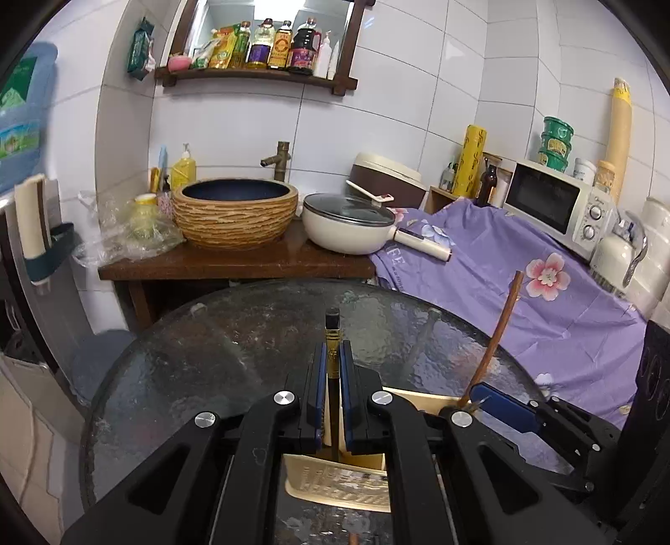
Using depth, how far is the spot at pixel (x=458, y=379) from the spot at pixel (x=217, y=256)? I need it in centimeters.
Roughly 61.4 centimeters in a straight line.

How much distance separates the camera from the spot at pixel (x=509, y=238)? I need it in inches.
The spot at pixel (x=509, y=238) sits about 29.9 inches away.

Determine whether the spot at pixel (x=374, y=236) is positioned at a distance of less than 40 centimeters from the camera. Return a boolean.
false

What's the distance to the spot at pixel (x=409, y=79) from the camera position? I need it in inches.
Looks like 33.0 inches.

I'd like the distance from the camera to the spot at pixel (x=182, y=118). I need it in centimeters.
69.3 centimeters or so.

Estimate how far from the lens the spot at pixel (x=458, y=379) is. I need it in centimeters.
Somewhere near 39.5 centimeters.

